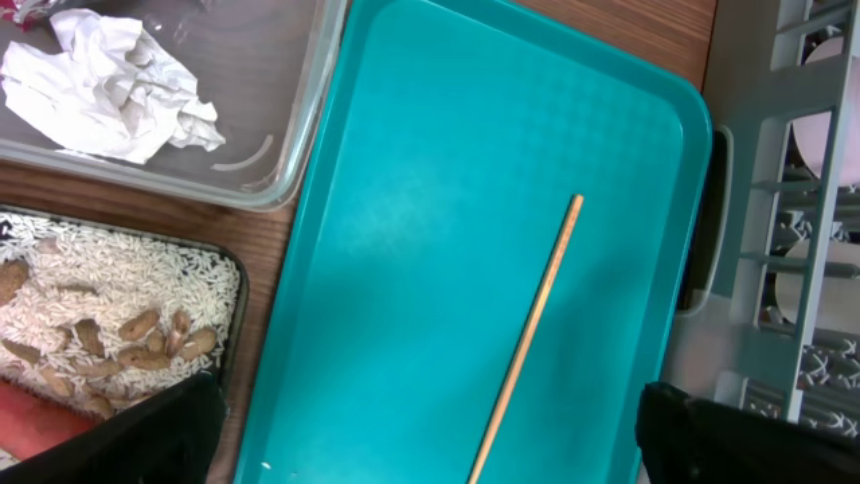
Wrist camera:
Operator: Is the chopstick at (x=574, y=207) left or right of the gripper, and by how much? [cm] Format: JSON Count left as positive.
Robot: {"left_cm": -11.1}
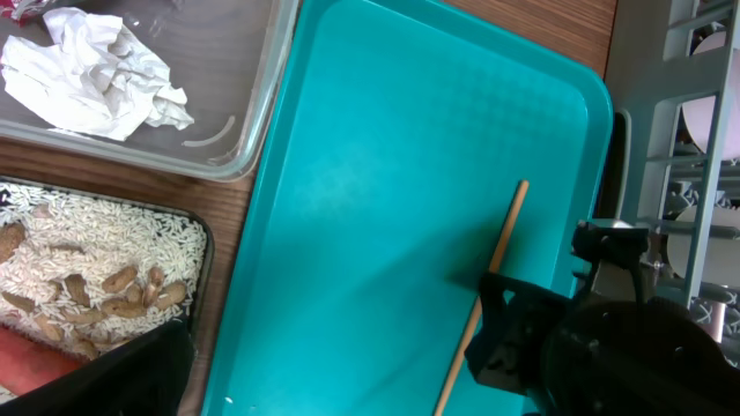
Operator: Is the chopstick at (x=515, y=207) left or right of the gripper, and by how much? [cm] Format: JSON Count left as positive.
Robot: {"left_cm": -13.2}
